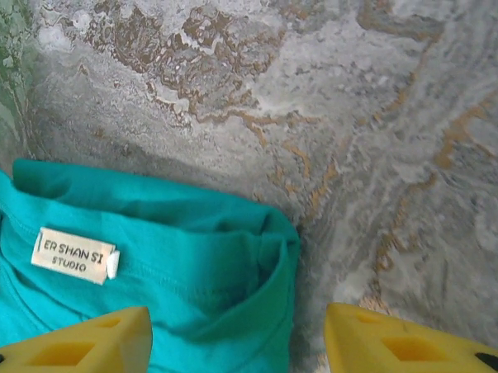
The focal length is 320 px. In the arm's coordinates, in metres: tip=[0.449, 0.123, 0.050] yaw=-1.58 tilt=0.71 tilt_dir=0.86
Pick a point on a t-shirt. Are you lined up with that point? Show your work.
T-shirt: pixel (135, 298)
Where the gripper would land if it went straight down: (250, 313)
Gap right in the picture: about -0.049 m
Gap up in the picture: about -0.002 m
Picture right, in the arm's axes = (cos(yaw), sin(yaw)) = (cos(-1.58), sin(-1.58)) = (-0.009, -1.000)
Picture up, in the arm's axes = (-sin(yaw), cos(yaw)) = (1.000, -0.009)
Move = gap right * picture right + gap up * picture up = -0.049 * (-0.009, -1.000) + (-0.002) * (1.000, -0.009) = (-0.002, 0.049) m
New position = tip + move = (0.449, 0.123) + (-0.002, 0.049) = (0.447, 0.172) m
Distance to move = sqrt((-0.002)^2 + 0.049^2) = 0.049 m
Lined up (within 0.02 m)? 0.049 >= 0.02, so no
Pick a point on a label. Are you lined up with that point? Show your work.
Label: pixel (73, 255)
Where the gripper would land if it went straight down: (250, 313)
Gap right in the picture: about -0.079 m
Gap up in the picture: about 0.012 m
Picture right, in the arm's axes = (cos(yaw), sin(yaw)) = (cos(-1.58), sin(-1.58)) = (-0.009, -1.000)
Picture up, in the arm's axes = (-sin(yaw), cos(yaw)) = (1.000, -0.009)
Move = gap right * picture right + gap up * picture up = -0.079 * (-0.009, -1.000) + 0.012 * (1.000, -0.009) = (0.013, 0.079) m
New position = tip + move = (0.449, 0.123) + (0.013, 0.079) = (0.462, 0.202) m
Distance to move = sqrt(0.013^2 + 0.079^2) = 0.080 m
Lined up (within 0.02 m)? 0.080 >= 0.02, so no
